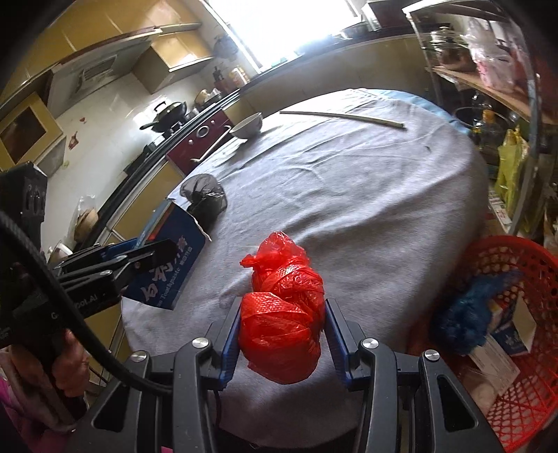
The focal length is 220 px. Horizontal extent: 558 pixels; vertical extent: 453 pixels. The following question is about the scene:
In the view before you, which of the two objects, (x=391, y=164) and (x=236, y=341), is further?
(x=391, y=164)

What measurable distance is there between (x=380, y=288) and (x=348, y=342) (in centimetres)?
8.7

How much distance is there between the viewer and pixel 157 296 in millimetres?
156

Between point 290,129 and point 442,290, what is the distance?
0.498 metres

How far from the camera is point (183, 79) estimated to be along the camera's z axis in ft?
4.785

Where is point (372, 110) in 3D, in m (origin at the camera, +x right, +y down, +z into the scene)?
(0.183, -0.273, 0.343)

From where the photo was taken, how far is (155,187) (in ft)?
2.511

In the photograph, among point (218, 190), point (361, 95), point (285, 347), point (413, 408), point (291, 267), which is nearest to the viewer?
point (413, 408)

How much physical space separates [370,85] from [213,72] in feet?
4.895

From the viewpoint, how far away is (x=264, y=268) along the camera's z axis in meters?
0.122

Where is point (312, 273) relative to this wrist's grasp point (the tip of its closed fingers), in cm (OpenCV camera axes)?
(1.5, -2.2, -1.3)

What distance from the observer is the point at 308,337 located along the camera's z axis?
92 mm

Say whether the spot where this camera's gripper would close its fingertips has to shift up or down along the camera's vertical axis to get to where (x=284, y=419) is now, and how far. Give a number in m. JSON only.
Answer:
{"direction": "down", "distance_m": 0.098}

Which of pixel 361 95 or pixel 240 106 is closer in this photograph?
pixel 361 95

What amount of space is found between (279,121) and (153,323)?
2.095 feet

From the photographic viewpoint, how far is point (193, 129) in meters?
0.945

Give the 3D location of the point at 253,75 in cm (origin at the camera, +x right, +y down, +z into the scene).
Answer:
(-28.9, -167.7, 160.0)

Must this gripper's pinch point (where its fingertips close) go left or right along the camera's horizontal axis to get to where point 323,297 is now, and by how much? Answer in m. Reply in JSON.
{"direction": "right", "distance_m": 0.020}

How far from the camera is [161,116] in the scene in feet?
3.430

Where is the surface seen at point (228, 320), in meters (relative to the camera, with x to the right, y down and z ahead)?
(-0.026, 0.035, 0.095)

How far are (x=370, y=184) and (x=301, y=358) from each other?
20.8 cm

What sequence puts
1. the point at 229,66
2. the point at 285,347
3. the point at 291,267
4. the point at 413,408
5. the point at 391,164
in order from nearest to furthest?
the point at 413,408, the point at 285,347, the point at 291,267, the point at 391,164, the point at 229,66

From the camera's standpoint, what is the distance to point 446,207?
15.0 centimetres

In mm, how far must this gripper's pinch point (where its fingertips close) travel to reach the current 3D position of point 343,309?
58

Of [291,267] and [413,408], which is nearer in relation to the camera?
[413,408]

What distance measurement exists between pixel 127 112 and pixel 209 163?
1.167m

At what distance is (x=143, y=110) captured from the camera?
115.7cm
